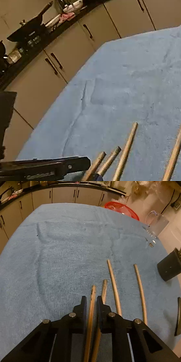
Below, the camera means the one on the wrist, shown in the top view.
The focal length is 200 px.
Tell me the distance from the viewpoint to the surface at x=58, y=86. Give it in inches. Leave out the unit.
Answer: 51.4
Any idea how far the surface at x=76, y=110 is from the surface at x=99, y=122, in inches? Leave out the unit.
Answer: 3.7
What's the range from the camera to the surface at x=43, y=76, in inches? Leave out the unit.
Answer: 48.4
Need the closer of the surface at x=76, y=110 and the surface at x=140, y=107 to the camera.
Answer: surface at x=140, y=107
